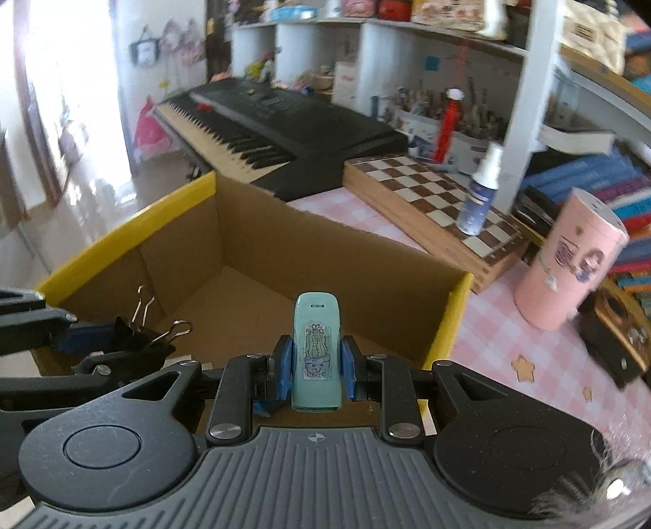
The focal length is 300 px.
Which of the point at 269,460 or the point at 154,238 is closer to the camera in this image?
the point at 269,460

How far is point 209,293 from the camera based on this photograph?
31.1 centimetres

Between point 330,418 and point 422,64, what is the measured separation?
858 millimetres

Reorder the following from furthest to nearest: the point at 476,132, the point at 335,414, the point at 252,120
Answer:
the point at 252,120 > the point at 476,132 > the point at 335,414

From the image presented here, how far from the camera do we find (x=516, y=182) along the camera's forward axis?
0.370m

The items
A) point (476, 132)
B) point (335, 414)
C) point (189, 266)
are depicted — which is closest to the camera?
point (335, 414)

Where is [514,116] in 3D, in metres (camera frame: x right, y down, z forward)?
(0.282, -0.218, 0.320)

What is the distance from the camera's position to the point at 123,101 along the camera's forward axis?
1698 millimetres

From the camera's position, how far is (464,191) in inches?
17.12

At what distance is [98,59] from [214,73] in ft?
3.313

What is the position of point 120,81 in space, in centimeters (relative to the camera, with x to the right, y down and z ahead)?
(-143.8, -140.0, 158.0)

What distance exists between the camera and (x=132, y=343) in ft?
0.465

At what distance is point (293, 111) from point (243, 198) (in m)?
0.519

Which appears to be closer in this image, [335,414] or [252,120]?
[335,414]

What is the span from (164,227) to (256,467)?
0.773 feet

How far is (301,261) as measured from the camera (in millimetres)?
263

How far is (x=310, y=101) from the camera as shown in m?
0.708

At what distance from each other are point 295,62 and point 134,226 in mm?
934

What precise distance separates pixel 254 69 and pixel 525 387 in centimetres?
129.3

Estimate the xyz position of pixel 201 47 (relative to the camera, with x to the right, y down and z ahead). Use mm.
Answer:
(-867, -1709, 1746)

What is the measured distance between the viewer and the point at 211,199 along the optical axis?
0.901 ft

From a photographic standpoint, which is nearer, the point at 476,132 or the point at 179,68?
the point at 476,132

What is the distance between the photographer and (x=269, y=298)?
312 millimetres
